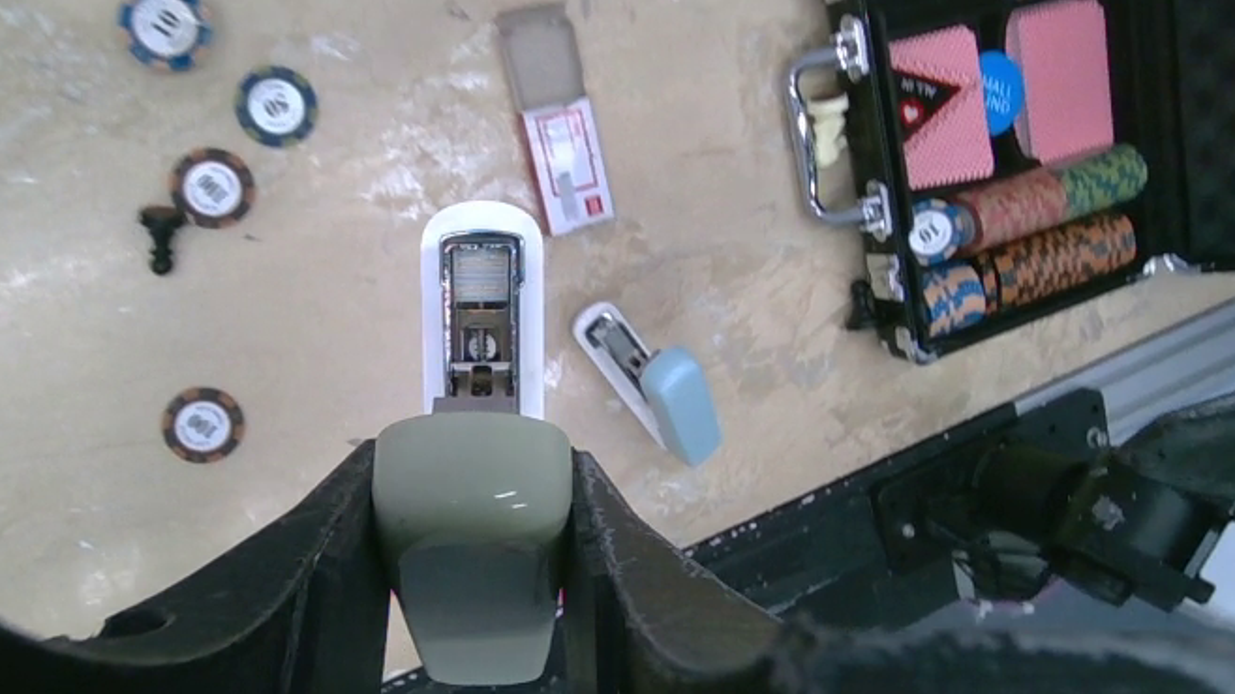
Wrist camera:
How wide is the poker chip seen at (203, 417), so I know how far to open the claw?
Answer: 4.1 centimetres
